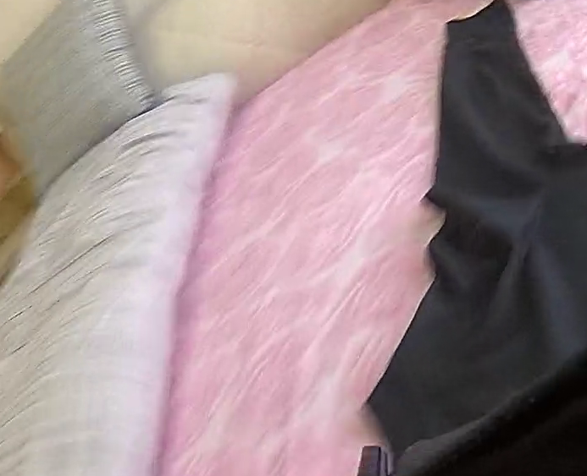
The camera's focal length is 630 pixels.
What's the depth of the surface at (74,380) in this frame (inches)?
26.9in
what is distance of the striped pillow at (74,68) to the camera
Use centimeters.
121.3cm
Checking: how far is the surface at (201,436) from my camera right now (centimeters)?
65.6cm
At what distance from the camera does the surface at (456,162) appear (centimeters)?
63.5cm
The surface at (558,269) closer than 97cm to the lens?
Yes
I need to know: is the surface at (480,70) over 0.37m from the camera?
Yes
